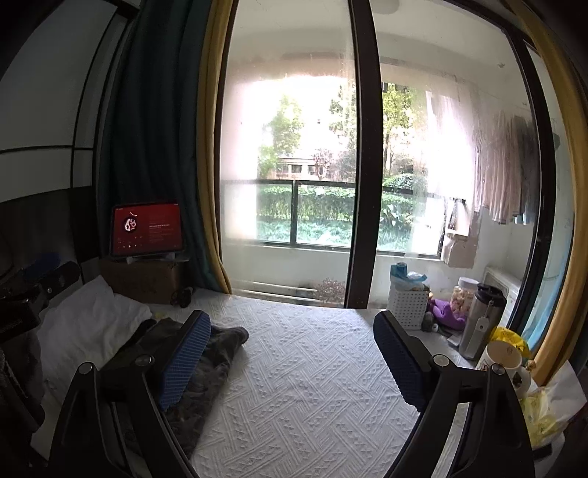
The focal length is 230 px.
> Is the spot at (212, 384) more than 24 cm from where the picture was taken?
Yes
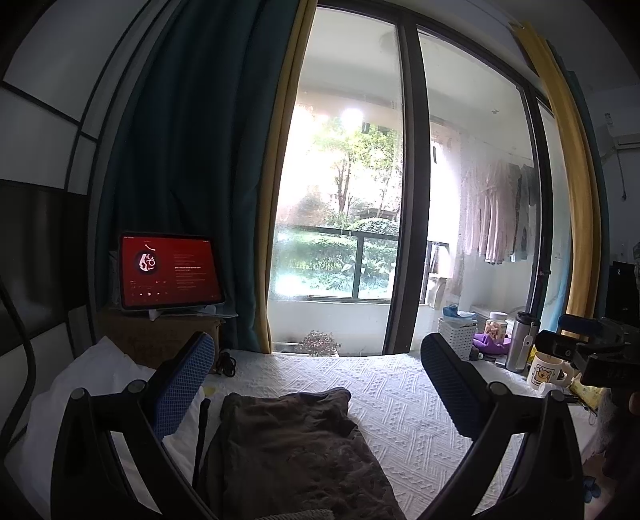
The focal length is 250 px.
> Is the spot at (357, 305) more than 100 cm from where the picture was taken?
No
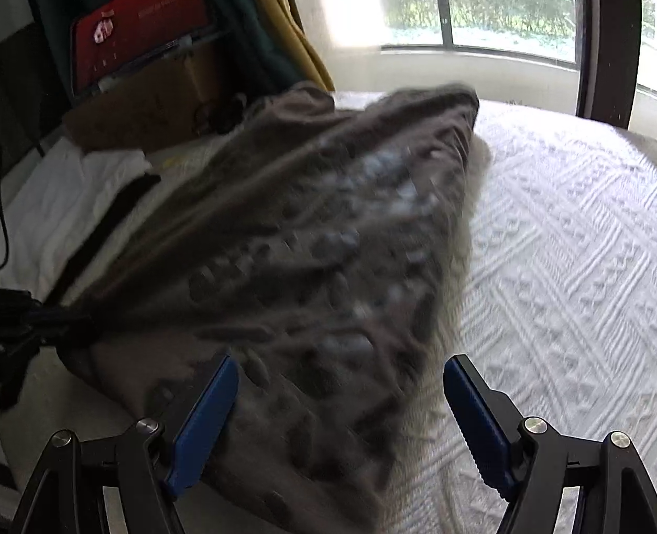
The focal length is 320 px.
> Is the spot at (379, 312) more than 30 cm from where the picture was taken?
No
